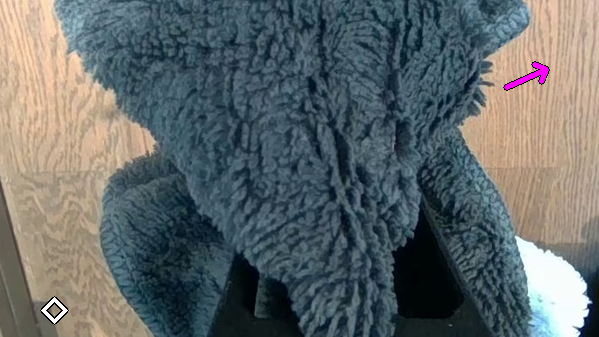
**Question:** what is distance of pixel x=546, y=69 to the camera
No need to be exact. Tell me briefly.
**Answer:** Around 48 cm.

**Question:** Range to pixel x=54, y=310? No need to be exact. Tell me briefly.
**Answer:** It's roughly 57 cm from the lens.

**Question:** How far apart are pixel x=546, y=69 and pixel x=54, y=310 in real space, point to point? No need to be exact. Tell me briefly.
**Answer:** roughly 51 cm

